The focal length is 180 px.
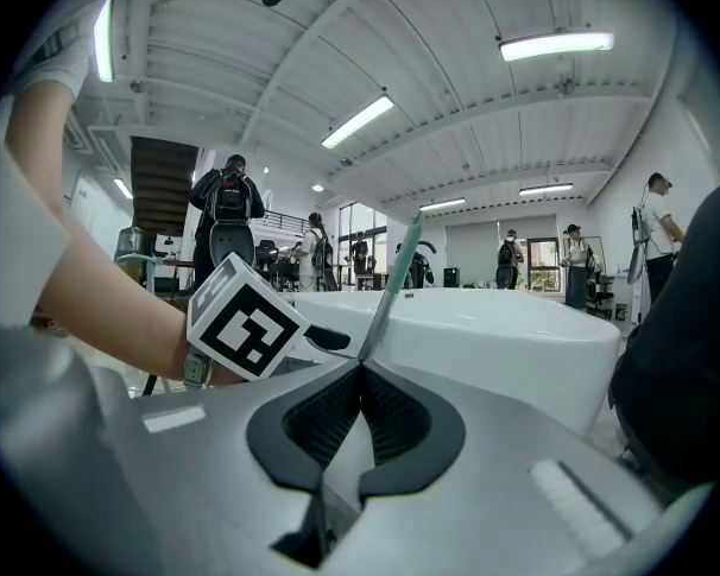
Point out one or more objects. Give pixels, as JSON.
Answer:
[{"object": "handle", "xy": [390, 291]}]

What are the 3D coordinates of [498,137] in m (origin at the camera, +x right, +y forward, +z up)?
(2.150, 1.803, 2.328)

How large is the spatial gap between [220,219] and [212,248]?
0.249 meters

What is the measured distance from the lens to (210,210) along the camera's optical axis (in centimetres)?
107.0

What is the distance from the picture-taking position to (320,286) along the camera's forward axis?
2452mm

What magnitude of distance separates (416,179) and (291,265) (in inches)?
127.60

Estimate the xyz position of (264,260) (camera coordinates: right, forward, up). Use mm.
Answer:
(-2057, 3570, 571)

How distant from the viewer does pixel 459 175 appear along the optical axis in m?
3.108

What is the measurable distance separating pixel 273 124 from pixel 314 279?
2.457 metres

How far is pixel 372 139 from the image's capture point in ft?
7.777

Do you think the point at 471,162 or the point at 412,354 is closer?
the point at 412,354

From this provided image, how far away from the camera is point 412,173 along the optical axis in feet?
10.834

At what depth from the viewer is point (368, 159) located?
106.19 inches

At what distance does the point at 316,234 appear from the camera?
2359 millimetres

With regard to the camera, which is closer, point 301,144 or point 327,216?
point 301,144

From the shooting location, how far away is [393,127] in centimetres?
206.8

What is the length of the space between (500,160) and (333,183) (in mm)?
3433
